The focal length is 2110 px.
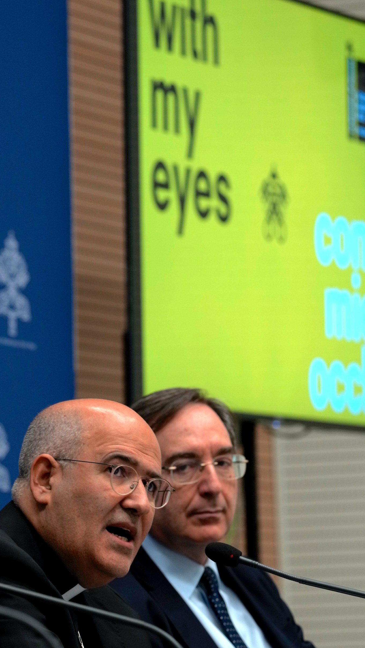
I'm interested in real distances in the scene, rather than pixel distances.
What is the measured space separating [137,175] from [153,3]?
0.77 meters

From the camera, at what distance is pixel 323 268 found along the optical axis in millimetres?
8556

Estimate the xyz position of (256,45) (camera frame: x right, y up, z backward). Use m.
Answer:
(0.29, 1.11, -8.41)

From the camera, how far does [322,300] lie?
8.44 metres

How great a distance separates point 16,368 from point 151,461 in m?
2.39

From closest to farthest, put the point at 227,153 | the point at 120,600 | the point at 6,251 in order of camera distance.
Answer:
the point at 120,600 < the point at 6,251 < the point at 227,153

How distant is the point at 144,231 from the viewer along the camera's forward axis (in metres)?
7.27

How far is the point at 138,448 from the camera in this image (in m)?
4.05

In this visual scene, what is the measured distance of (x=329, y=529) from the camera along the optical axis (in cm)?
1278

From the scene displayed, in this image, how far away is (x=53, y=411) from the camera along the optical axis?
401 cm

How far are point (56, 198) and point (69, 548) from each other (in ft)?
10.3

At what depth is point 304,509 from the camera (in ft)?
42.3

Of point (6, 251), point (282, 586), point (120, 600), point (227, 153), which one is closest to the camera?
point (120, 600)

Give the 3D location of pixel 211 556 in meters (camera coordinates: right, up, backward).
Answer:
(0.06, -0.45, -4.04)

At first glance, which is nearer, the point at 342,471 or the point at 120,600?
the point at 120,600

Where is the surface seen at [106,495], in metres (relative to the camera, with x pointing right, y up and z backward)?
(-0.14, -0.32, -3.88)

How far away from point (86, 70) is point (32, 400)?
5.38 meters

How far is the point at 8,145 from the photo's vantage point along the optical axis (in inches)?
259

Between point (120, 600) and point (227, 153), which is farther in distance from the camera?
point (227, 153)

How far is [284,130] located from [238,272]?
0.85m

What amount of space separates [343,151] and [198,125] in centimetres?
130

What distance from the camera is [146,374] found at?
704 cm

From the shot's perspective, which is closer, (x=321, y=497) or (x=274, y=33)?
(x=274, y=33)
